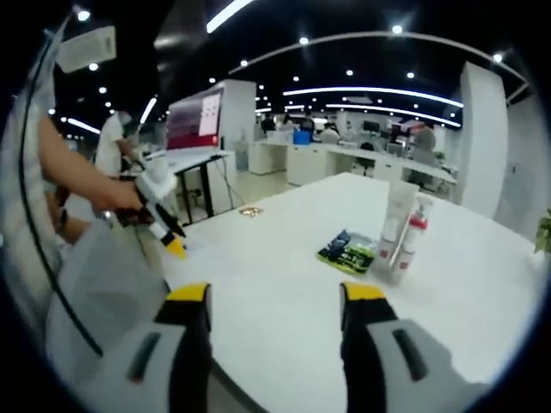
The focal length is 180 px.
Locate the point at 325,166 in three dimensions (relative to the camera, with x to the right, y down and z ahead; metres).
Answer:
(0.787, -0.610, 2.733)

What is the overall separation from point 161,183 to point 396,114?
6.65 metres

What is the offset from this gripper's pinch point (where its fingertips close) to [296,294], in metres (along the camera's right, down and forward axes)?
(0.024, 0.097, 0.150)

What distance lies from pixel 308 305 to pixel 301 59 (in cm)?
458.3

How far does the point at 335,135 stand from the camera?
4.41m

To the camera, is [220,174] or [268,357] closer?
[268,357]

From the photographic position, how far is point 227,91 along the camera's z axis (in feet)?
12.79

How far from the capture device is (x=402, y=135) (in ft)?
11.67

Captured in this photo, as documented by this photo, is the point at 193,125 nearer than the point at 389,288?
No

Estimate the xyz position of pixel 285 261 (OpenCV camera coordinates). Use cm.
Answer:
(1.9, 11.6, 36.1)

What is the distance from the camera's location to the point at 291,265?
34.7cm

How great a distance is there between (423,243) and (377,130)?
5.53 m

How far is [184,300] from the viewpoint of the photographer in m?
0.08

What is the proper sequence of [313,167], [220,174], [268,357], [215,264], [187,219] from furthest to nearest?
[313,167], [220,174], [187,219], [215,264], [268,357]

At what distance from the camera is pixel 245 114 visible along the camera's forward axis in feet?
14.41

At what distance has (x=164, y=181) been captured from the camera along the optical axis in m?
0.29

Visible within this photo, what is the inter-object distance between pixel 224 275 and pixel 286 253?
143 mm

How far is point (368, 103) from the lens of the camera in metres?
4.76

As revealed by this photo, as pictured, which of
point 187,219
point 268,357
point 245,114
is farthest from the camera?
point 245,114

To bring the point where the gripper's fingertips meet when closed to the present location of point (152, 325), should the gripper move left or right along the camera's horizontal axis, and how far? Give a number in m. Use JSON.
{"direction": "left", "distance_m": 0.067}

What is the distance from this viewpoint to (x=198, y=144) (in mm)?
590

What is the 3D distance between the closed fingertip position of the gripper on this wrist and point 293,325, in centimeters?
15.3

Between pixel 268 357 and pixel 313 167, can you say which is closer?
pixel 268 357

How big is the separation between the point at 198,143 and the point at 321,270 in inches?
22.69

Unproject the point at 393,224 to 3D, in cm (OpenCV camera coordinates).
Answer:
(21.2, 3.6, 27.6)

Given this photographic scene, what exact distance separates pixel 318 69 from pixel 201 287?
16.415 feet

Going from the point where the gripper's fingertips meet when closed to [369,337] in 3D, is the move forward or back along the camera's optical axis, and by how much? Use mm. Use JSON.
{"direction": "back", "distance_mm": 76}
